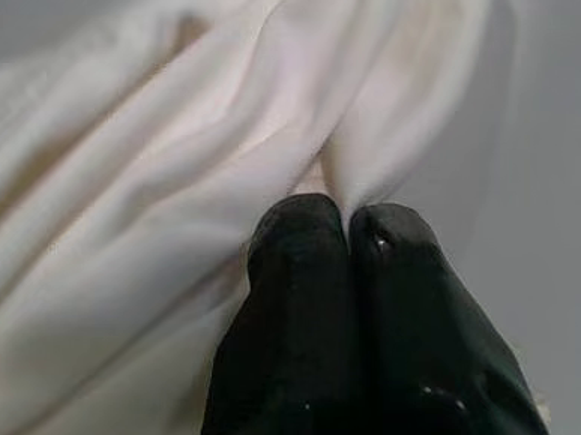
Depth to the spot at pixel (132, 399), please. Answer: Around 9.1 centimeters.
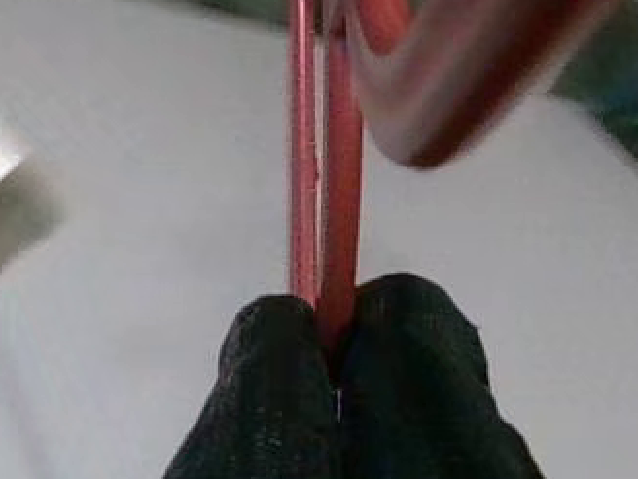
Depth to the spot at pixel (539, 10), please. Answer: Around 5.4 centimeters.
